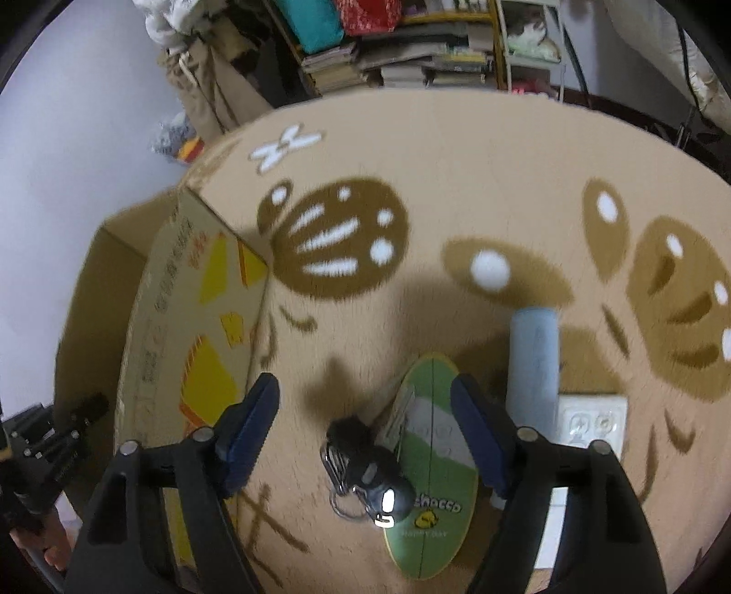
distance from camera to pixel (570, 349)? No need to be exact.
The camera is 135 millimeters from pixel (570, 349).
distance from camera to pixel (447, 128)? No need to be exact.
The camera is 231 millimeters from pixel (447, 128).
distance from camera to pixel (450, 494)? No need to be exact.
The camera is 126 millimeters from pixel (450, 494).
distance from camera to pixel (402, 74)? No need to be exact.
The camera is 720 millimeters from pixel (402, 74).
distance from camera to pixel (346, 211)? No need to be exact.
The camera is 219 millimeters from pixel (346, 211).
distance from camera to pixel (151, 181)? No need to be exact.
The camera is 861 millimeters from pixel (151, 181).
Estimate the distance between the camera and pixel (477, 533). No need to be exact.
Depth: 113 millimeters.
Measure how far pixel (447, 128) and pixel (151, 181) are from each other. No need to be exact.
roughly 1218 millimeters
